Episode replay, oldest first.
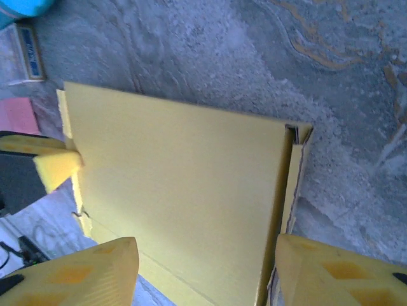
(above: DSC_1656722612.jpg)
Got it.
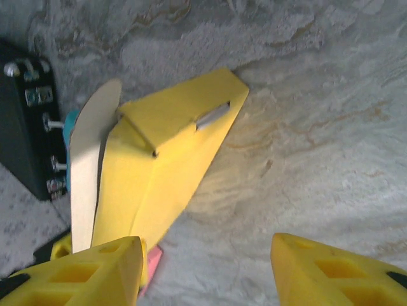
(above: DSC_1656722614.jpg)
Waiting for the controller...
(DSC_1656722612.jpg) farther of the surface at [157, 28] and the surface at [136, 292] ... surface at [136, 292]
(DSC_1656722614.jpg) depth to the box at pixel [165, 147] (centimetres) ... 13.4
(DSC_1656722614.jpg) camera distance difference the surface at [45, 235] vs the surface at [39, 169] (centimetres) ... 21.3
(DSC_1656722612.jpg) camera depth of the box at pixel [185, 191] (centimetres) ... 16.2
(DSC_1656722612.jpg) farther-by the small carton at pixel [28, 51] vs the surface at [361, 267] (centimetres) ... 20.6
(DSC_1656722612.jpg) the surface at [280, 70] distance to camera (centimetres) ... 13.6
